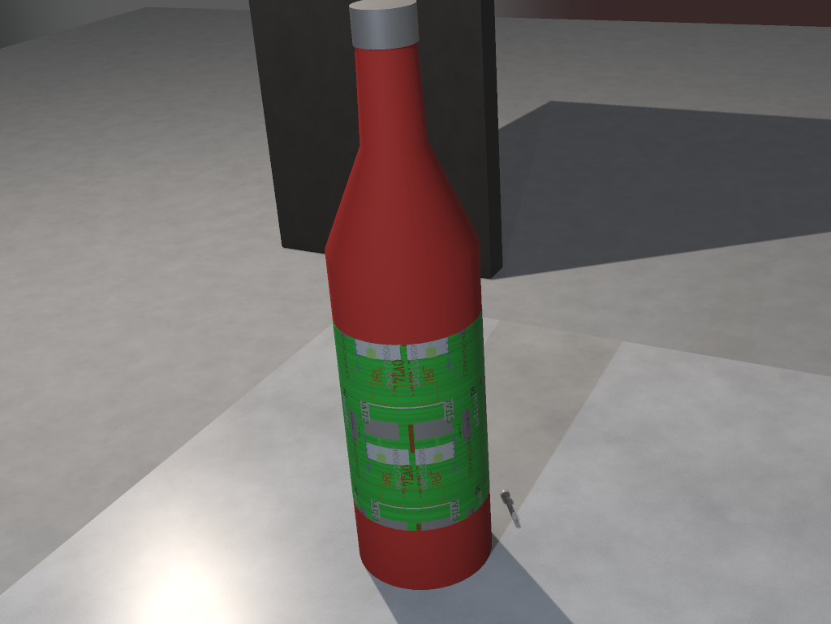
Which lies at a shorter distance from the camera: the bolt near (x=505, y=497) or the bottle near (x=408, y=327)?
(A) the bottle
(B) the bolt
(A) the bottle

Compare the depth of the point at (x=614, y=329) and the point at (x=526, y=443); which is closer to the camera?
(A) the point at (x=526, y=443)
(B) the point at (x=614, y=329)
(A) the point at (x=526, y=443)

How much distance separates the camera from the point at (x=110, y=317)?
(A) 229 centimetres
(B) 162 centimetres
(A) 229 centimetres

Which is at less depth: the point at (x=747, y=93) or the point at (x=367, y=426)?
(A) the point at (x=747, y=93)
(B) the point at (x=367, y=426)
(B) the point at (x=367, y=426)

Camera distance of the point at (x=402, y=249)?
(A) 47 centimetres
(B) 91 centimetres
(A) 47 centimetres

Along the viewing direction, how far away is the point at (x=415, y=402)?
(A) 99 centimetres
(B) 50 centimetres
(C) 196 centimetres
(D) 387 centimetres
(B) 50 centimetres

